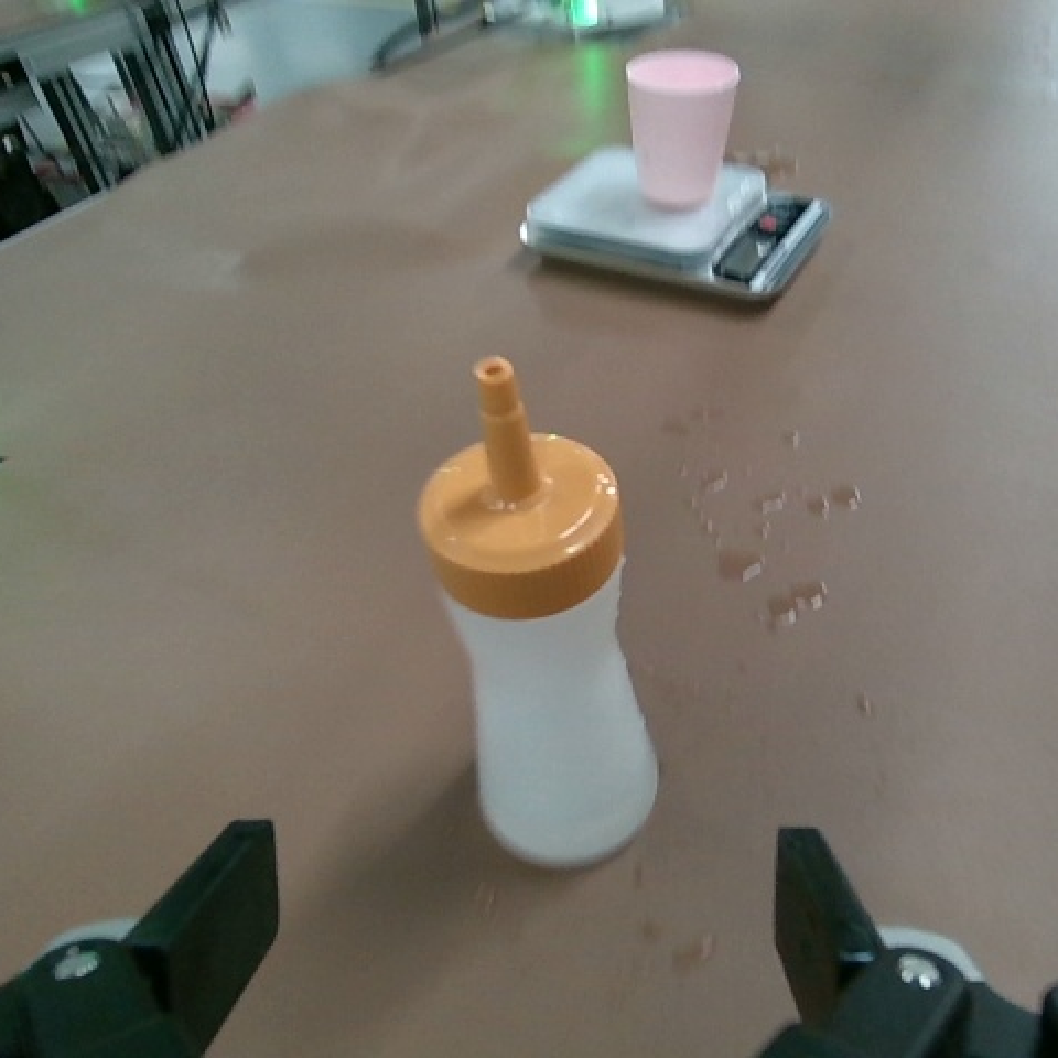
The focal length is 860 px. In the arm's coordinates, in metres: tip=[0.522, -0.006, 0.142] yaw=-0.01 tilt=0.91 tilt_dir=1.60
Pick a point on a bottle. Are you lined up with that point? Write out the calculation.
Bottle: at (519, 512)
Spot straight below the gripper: (585, 1056)
Error right in the image ≈ -0.006 m
Error up in the image ≈ 0.087 m
Image right, in the arm's axes = (cos(yaw), sin(yaw)) = (cos(-0.01), sin(-0.01)) = (1.000, -0.010)
Image up, in the arm's axes = (-sin(yaw), cos(yaw)) = (0.010, 1.000)
Move = error right * image right + error up * image up = -0.006 * (1.000, -0.010) + 0.087 * (0.010, 1.000) = (-0.005, 0.087) m
Goal = tip + move = (0.522, -0.006) + (-0.005, 0.087) = (0.517, 0.081) m
Length of the move = sqrt((-0.005)^2 + 0.087^2) = 0.087 m
Lined up (within 0.02 m)? 0.087 >= 0.02, so no
